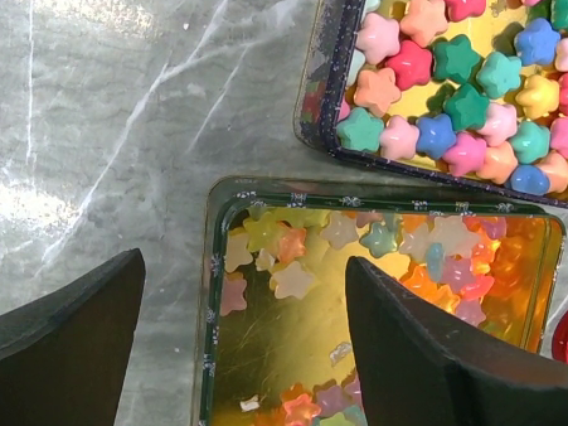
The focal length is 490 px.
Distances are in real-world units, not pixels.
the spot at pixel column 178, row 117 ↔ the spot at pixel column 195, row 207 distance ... 4.5 cm
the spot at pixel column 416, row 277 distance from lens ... 28.1 cm
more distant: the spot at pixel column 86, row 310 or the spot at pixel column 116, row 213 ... The spot at pixel column 116, row 213
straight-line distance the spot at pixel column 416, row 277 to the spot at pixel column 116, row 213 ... 16.6 cm
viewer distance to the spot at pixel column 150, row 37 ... 22.2 cm
